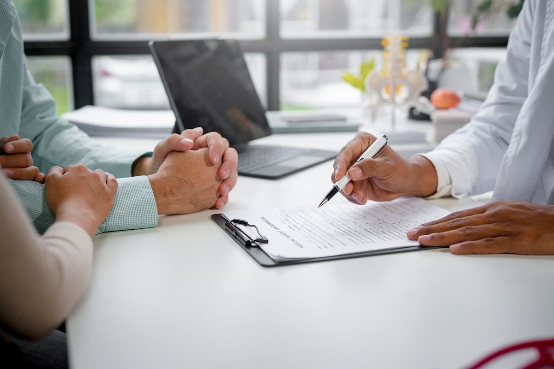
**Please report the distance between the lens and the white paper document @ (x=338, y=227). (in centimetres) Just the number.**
97.8

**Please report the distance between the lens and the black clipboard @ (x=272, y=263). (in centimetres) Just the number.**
88.7

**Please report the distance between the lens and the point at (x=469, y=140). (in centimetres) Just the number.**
117.4

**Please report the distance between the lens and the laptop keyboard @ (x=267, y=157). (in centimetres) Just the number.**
131.2

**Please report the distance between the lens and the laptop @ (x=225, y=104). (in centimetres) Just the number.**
135.2

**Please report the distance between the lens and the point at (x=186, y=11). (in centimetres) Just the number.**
197.5

